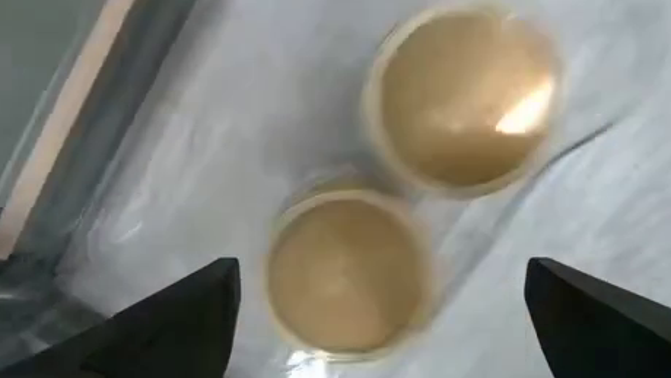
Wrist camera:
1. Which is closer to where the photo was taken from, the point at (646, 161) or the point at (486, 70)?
The point at (486, 70)
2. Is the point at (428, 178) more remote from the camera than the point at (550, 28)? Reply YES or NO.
NO
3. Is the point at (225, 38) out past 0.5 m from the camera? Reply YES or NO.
NO
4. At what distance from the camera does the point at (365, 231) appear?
Approximately 0.151 m
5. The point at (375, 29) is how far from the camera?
Approximately 0.244 m
